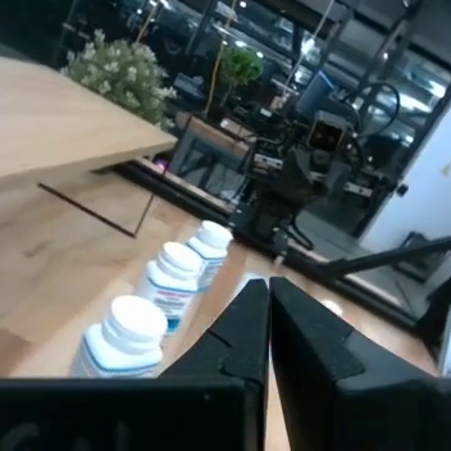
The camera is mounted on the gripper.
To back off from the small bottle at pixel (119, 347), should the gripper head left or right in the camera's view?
right
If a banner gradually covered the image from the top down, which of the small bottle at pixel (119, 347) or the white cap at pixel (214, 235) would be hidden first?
the white cap
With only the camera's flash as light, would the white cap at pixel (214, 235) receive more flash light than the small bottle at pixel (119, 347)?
no
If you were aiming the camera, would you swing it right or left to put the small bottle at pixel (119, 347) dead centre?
left
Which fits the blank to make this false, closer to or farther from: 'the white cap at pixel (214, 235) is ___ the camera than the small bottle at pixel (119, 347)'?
closer to
